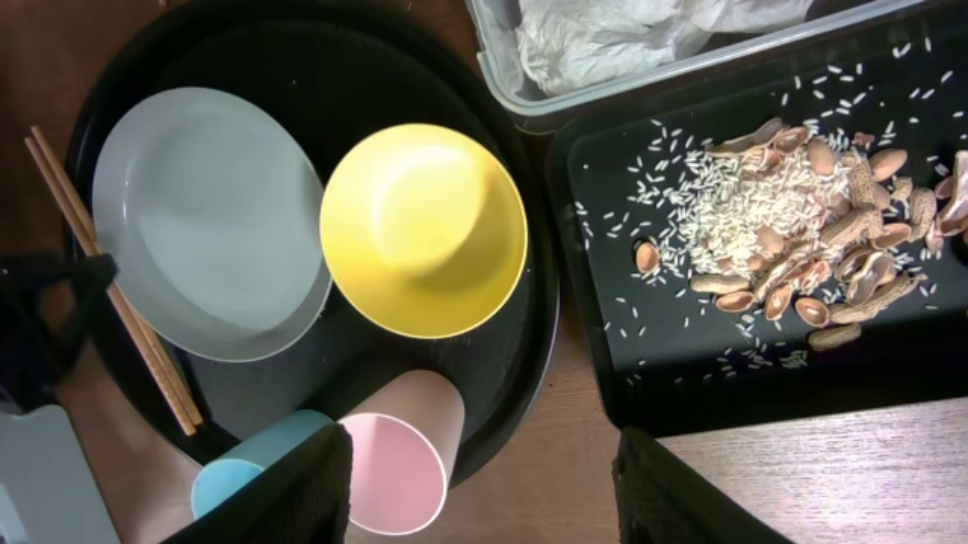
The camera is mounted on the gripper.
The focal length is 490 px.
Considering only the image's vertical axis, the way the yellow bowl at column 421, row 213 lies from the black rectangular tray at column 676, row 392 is up.
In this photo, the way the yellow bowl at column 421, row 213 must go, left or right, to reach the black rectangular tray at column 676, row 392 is right.
